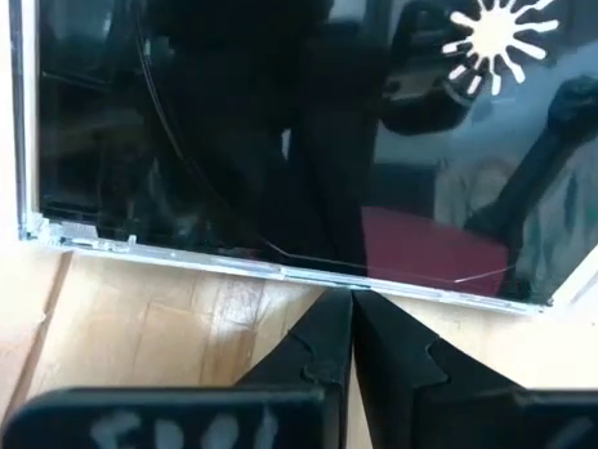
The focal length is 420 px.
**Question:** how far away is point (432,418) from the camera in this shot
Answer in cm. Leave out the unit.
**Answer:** 5.3

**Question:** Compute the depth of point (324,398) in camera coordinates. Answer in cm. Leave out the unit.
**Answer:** 3.4

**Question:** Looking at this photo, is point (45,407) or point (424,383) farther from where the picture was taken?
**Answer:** point (424,383)

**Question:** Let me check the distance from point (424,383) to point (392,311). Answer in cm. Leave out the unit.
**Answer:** 2.8

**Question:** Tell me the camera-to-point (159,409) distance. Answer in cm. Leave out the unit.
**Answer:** 3.5

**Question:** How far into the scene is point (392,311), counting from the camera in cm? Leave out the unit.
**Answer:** 8.5

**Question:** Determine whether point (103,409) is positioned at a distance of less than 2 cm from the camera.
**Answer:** no

